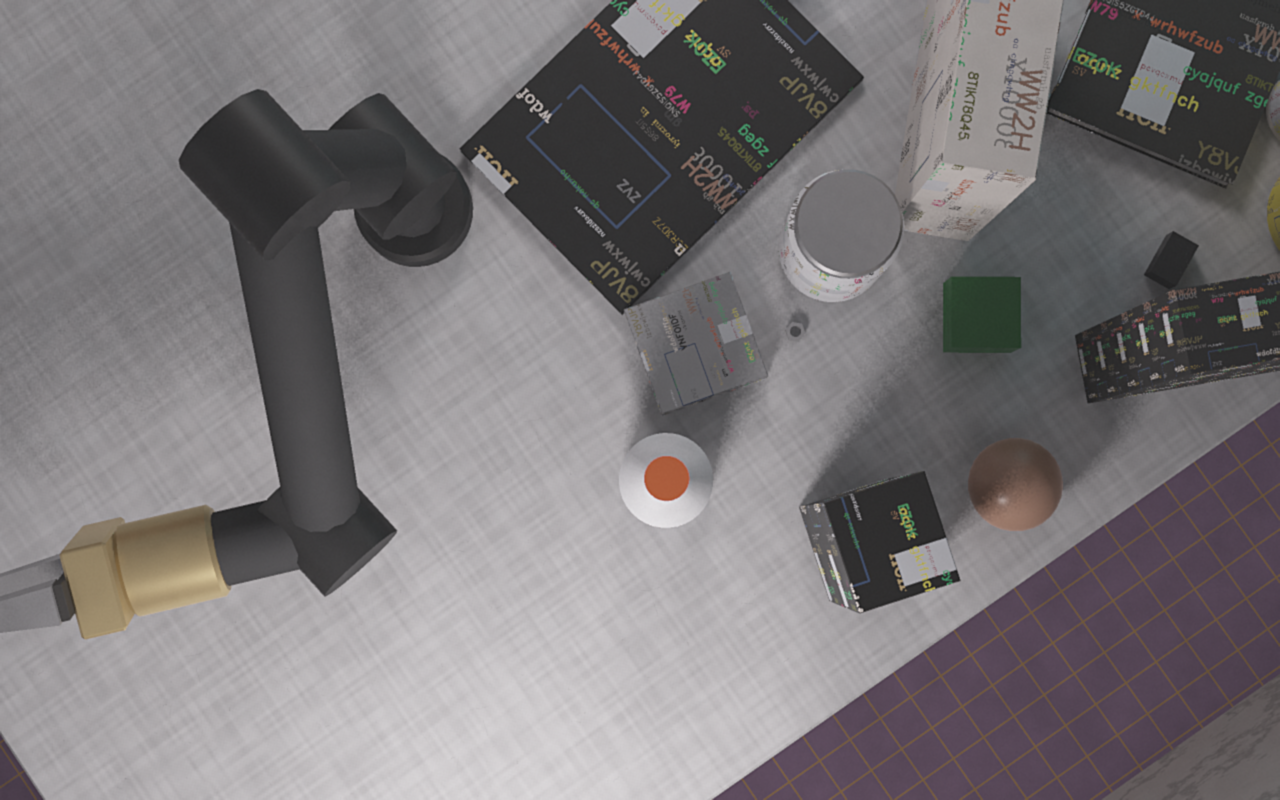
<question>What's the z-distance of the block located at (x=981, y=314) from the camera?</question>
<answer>Around 4.6 feet</answer>
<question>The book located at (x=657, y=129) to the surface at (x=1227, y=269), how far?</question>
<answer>Around 1.4 feet</answer>
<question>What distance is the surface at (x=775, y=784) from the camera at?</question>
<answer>Around 7.0 feet</answer>
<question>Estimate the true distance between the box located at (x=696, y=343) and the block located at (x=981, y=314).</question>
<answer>Around 0.7 feet</answer>
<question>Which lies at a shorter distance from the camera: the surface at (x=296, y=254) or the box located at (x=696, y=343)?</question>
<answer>The surface at (x=296, y=254)</answer>
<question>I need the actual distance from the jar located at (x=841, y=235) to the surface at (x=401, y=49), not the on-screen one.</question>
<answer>Around 1.2 feet</answer>
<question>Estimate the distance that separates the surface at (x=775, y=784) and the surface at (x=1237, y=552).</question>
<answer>Around 1.8 feet</answer>
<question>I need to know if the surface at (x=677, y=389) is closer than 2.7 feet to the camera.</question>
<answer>No</answer>
